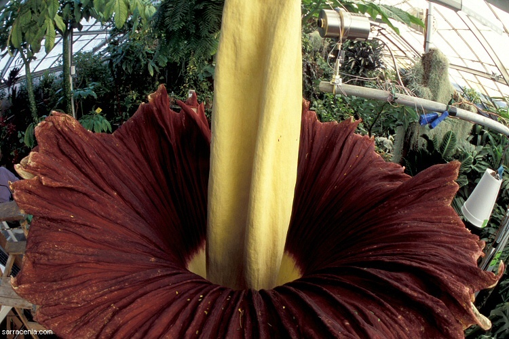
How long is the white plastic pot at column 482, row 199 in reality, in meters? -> About 0.175 m.
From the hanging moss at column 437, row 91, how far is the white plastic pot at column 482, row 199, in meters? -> Best guess: 1.662 m.
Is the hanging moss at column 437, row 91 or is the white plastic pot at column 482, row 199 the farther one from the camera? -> The hanging moss.
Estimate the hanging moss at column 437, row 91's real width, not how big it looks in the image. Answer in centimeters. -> roughly 39.0 cm
